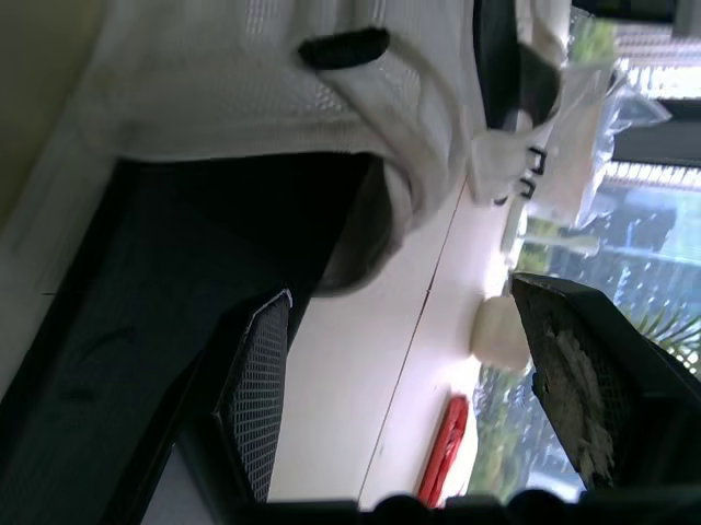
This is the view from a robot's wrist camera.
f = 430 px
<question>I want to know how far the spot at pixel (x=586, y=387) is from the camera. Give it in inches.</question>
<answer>2.8 inches.</answer>
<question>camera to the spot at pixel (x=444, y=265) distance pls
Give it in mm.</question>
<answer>351 millimetres.</answer>
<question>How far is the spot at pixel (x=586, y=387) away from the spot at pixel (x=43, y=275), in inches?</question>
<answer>4.3 inches.</answer>
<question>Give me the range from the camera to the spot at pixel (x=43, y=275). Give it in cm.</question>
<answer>8.9 centimetres.</answer>
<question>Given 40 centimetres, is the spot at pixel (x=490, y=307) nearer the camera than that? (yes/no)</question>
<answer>No.</answer>
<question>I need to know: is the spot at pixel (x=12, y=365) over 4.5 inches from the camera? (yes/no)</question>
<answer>No.</answer>
